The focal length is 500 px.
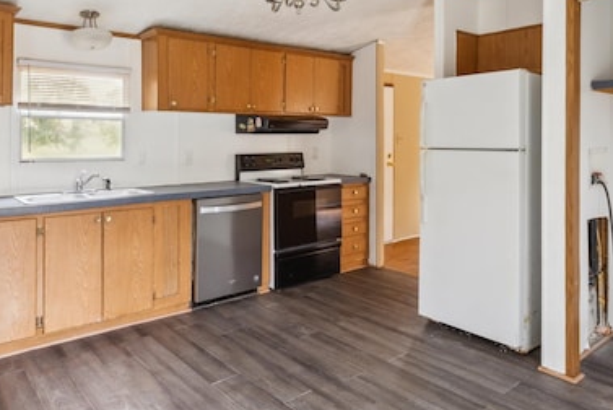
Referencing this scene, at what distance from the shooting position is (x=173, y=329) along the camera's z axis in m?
3.72

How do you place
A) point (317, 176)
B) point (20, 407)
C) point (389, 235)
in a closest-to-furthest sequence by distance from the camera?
1. point (20, 407)
2. point (317, 176)
3. point (389, 235)

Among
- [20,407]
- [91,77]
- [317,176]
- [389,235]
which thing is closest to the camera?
[20,407]

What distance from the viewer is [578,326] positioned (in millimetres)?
2932

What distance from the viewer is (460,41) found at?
3857 mm

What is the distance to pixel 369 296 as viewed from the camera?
4401 mm

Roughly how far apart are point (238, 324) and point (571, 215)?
237 centimetres

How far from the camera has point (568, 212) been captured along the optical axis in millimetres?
2863

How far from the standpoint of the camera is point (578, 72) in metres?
2.78

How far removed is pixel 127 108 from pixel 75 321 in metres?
1.66

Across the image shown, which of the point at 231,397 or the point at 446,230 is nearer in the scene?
the point at 231,397

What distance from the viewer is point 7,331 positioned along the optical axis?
324 cm

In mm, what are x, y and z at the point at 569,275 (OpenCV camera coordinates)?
(1522, 400, 2901)

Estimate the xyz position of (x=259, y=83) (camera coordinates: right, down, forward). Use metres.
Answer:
(-0.43, -1.13, 4.56)

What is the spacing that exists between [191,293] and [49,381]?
1.25m

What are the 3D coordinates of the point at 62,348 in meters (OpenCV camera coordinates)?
(-1.57, 0.91, 3.42)

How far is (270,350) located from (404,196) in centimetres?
375

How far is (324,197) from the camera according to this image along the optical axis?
4.81 metres

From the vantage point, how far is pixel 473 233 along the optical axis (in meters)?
3.38

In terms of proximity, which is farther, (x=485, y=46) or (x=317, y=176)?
(x=317, y=176)

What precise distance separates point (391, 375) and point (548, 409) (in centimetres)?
84

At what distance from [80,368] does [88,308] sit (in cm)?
50

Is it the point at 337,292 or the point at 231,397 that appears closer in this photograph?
the point at 231,397
